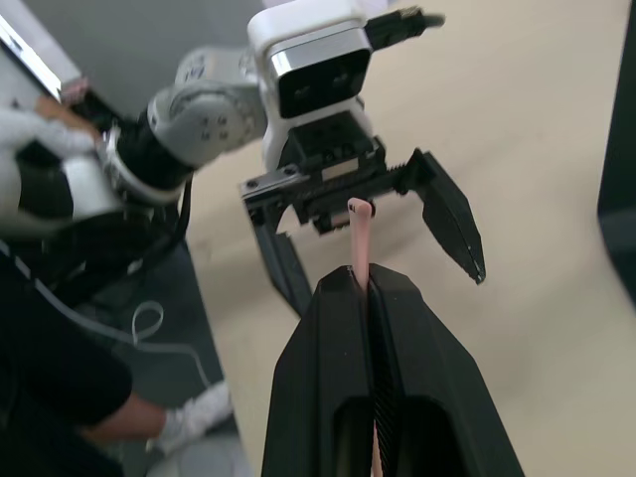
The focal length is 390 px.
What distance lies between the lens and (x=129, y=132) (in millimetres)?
278

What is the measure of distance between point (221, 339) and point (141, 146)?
16.1cm

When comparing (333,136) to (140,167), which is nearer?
(333,136)

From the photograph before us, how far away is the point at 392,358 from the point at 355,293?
0.63 inches

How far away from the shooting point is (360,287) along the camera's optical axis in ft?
0.273

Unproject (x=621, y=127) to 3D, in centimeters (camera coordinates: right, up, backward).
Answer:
(15.1, 5.4, -19.0)

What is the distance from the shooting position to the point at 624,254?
0.737 ft

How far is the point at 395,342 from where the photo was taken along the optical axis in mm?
65

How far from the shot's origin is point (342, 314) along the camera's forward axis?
0.232ft

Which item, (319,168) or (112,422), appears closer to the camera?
(319,168)

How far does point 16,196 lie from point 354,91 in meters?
0.227

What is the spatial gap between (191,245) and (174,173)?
153 millimetres

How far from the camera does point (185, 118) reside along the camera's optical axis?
24.5 cm

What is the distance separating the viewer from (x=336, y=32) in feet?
0.510

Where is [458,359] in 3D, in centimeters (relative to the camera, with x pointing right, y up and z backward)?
(2.4, -2.1, -6.6)

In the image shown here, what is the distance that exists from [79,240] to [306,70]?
8.88 inches

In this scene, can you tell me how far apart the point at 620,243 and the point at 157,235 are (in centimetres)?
32.5

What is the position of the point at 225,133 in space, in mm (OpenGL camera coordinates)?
(-59, 66, -252)

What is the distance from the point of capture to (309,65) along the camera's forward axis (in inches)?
6.05

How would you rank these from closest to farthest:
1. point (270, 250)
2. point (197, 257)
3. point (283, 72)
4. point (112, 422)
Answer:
point (283, 72) → point (270, 250) → point (197, 257) → point (112, 422)

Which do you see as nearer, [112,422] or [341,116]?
[341,116]

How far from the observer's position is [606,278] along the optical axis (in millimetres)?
229

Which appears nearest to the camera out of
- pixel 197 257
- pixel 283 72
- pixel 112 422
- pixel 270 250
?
pixel 283 72
